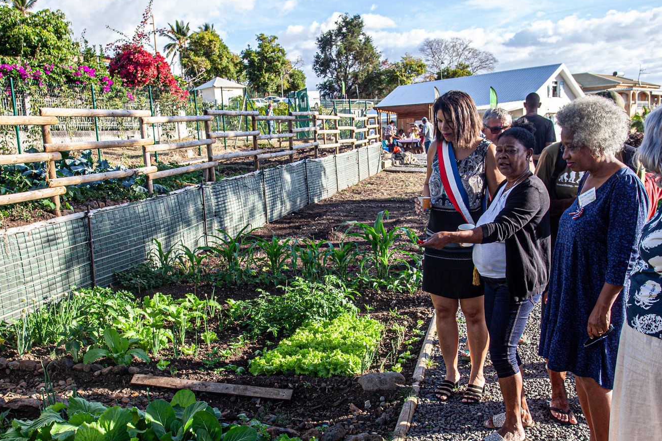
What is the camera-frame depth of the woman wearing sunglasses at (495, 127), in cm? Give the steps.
Edge pixels: (494, 107), (494, 144)
Actual span across the view ≈ 30.5 cm
Apparent span = 144 − 107 = 37 px
Focal length ≈ 540 px
Depth = focal length × actual span ÷ apparent span = 540 × 30.5 ÷ 37 = 445.1 cm
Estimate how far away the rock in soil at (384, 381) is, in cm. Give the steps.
Edge pixels: (359, 383), (405, 380)
Actual span across the view ≈ 32.0 cm
Apparent span = √((405 − 359)² + (383 − 380)²) = 46 px
Depth = focal length × actual span ÷ apparent span = 540 × 32.0 ÷ 46 = 375.7 cm
